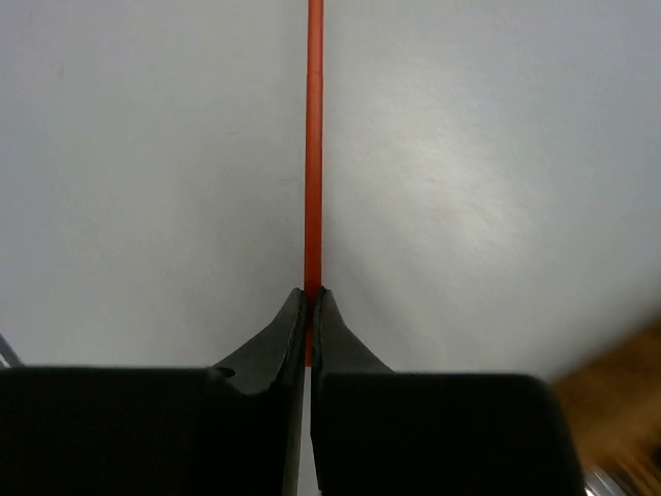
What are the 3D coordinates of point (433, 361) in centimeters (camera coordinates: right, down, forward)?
(5.7, 5.9, 22.4)

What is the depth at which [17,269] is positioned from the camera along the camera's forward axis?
24.2cm

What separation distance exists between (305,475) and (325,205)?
16.1 cm

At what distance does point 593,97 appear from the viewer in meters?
0.198

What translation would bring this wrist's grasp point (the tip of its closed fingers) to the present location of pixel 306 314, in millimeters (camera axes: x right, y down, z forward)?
(-1, 1, -29)

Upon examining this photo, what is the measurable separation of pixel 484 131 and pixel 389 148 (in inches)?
1.91

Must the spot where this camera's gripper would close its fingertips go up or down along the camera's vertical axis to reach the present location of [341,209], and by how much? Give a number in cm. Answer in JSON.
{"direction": "up", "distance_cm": 4.1}

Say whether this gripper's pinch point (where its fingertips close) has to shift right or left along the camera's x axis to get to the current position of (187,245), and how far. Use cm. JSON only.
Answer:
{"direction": "left", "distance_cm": 7.5}

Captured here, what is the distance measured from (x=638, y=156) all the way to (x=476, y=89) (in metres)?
0.087

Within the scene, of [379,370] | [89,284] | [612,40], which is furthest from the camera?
[89,284]

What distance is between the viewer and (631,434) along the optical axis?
0.157 m

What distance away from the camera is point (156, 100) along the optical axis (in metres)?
0.220

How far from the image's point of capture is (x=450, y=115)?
0.675 feet

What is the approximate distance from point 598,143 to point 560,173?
0.023 meters

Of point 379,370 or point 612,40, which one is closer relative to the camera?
point 379,370

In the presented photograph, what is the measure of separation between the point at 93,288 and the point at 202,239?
0.076 meters

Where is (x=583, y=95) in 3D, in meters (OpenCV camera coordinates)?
(0.125, -0.079, 0.198)

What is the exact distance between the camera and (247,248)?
226mm

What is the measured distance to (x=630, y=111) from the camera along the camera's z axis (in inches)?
7.74

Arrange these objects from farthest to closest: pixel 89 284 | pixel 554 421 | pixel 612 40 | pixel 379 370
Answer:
pixel 89 284 > pixel 612 40 > pixel 379 370 > pixel 554 421

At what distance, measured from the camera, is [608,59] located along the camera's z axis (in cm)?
19.5

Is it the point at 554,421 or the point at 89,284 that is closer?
the point at 554,421

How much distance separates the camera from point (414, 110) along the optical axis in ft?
0.680

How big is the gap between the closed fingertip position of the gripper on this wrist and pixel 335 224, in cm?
7.7

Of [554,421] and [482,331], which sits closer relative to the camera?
[554,421]

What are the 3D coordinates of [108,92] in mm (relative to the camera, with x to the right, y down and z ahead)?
(-123, -90, 222)

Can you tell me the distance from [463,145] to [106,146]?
195 mm
